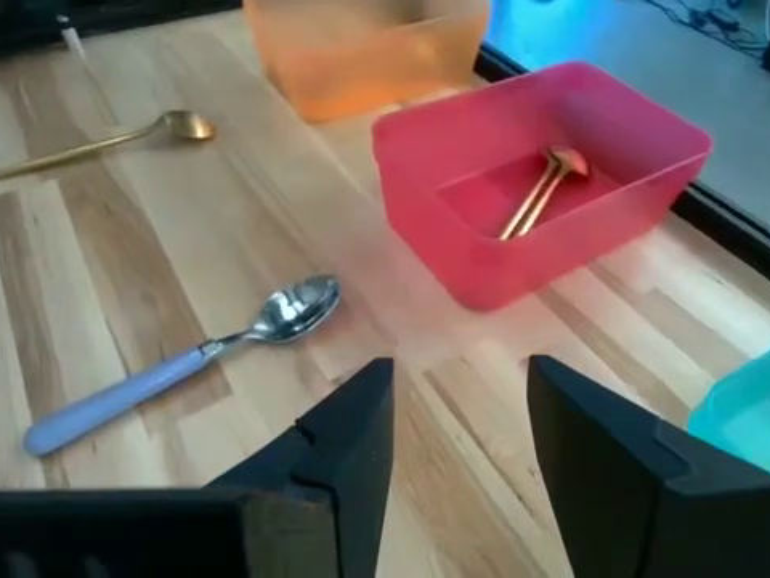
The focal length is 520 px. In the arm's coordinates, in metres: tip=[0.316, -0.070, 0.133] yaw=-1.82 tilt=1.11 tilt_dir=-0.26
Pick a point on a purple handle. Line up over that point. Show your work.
Purple handle: at (90, 411)
Spot straight below the gripper: (432, 574)
Offset right in the image ~ -0.164 m
Offset up in the image ~ 0.066 m
Image right, in the arm's axes = (cos(yaw), sin(yaw)) = (cos(-1.82), sin(-1.82)) = (-0.247, -0.969)
Image up, in the arm's axes = (-sin(yaw), cos(yaw)) = (0.969, -0.247)
Move = offset right * image right + offset up * image up = -0.164 * (-0.247, -0.969) + 0.066 * (0.969, -0.247) = (0.104, 0.143) m
Target = tip + move = (0.316, -0.070) + (0.104, 0.143) = (0.420, 0.073) m
Distance to move = sqrt(0.104**2 + 0.143**2) = 0.177 m
Lined up already (within 0.02 m)? 0.177 >= 0.02, so no
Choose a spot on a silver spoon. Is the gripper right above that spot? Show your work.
Silver spoon: at (300, 305)
Spot straight below the gripper: (432, 574)
Offset right in the image ~ -0.071 m
Offset up in the image ~ 0.128 m
Image right, in the arm's axes = (cos(yaw), sin(yaw)) = (cos(-1.82), sin(-1.82)) = (-0.247, -0.969)
Image up, in the arm's axes = (-sin(yaw), cos(yaw)) = (0.969, -0.247)
Move = offset right * image right + offset up * image up = -0.071 * (-0.247, -0.969) + 0.128 * (0.969, -0.247) = (0.142, 0.037) m
Target = tip + move = (0.316, -0.070) + (0.142, 0.037) = (0.458, -0.033) m
Distance to move = sqrt(0.142**2 + 0.037**2) = 0.147 m
Lined up (within 0.02 m)? 0.147 >= 0.02, so no
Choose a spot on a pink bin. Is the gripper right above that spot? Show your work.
Pink bin: at (461, 145)
Spot straight below the gripper: (432, 574)
Offset right in the image ~ 0.025 m
Offset up in the image ~ 0.267 m
Image right, in the arm's axes = (cos(yaw), sin(yaw)) = (cos(-1.82), sin(-1.82)) = (-0.247, -0.969)
Image up, in the arm's axes = (-sin(yaw), cos(yaw)) = (0.969, -0.247)
Move = offset right * image right + offset up * image up = 0.025 * (-0.247, -0.969) + 0.267 * (0.969, -0.247) = (0.253, -0.090) m
Target = tip + move = (0.316, -0.070) + (0.253, -0.090) = (0.569, -0.160) m
Distance to move = sqrt(0.253**2 + (-0.090)**2) = 0.269 m
Lined up (within 0.02 m)? 0.269 >= 0.02, so no
